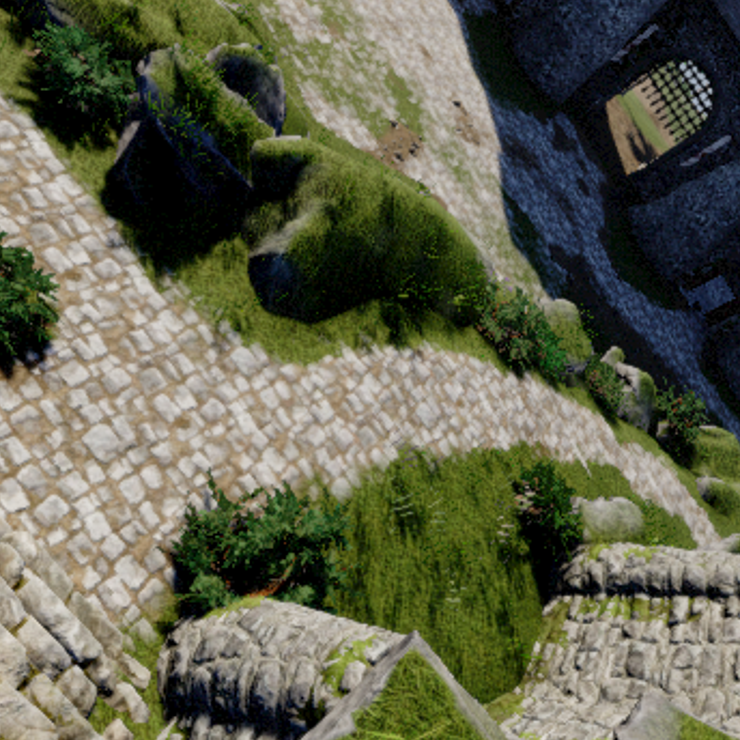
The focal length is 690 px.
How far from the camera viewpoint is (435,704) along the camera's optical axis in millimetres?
6201

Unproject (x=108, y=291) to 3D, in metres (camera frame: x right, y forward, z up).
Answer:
(-3.99, 11.01, 1.27)

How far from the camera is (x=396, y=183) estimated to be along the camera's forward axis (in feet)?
49.4

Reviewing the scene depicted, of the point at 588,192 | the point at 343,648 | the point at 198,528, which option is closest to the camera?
the point at 343,648

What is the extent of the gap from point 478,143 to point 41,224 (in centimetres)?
1937

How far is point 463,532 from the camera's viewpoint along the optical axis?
13303 millimetres

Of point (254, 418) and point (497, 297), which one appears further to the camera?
point (497, 297)

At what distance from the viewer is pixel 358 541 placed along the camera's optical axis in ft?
38.4

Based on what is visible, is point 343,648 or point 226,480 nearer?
point 343,648

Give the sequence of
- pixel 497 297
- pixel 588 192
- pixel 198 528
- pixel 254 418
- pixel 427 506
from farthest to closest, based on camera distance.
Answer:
pixel 588 192
pixel 497 297
pixel 427 506
pixel 254 418
pixel 198 528

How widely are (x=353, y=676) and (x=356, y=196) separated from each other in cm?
936

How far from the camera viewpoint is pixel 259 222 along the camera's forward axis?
42.6ft

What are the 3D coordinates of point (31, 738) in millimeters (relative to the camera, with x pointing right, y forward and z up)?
(-3181, 7291, -3466)

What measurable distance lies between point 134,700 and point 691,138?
36607mm

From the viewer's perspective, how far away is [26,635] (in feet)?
26.0

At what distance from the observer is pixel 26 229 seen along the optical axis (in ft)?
35.0

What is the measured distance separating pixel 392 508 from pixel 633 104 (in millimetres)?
46747

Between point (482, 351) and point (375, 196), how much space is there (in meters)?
4.85

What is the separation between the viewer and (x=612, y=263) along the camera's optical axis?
102 ft

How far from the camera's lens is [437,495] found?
13.2 m

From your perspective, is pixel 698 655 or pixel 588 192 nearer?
pixel 698 655

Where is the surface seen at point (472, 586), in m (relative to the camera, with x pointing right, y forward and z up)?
(1.93, 12.92, -3.89)

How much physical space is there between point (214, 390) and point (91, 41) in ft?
22.8
